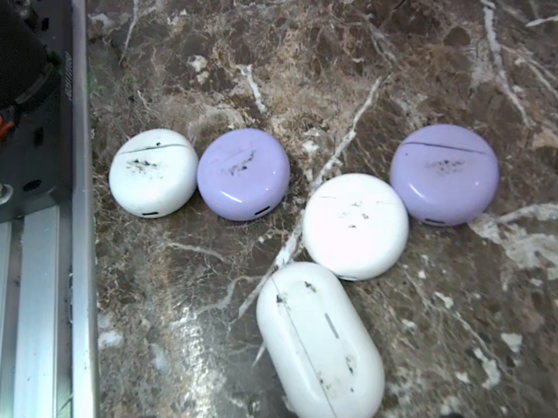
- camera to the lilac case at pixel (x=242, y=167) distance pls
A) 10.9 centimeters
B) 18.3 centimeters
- B)
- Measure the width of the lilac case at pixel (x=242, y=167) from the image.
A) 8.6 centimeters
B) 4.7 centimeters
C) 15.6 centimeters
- B)
